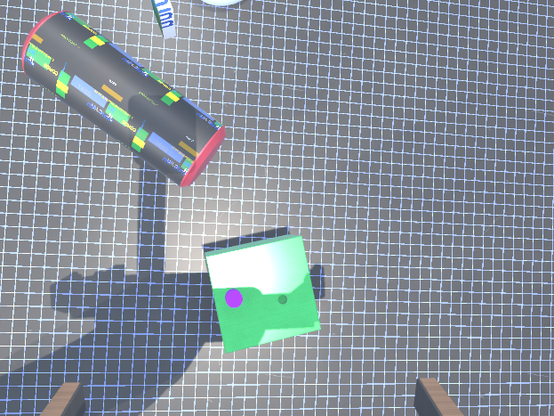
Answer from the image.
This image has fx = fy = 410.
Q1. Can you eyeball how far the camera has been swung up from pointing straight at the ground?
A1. 11°

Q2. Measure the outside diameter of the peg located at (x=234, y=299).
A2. 0.4in

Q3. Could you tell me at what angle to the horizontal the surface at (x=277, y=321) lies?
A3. 0°

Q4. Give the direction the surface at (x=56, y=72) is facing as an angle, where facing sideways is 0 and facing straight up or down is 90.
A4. 55°

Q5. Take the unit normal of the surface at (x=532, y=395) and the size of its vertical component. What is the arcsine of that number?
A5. 90°

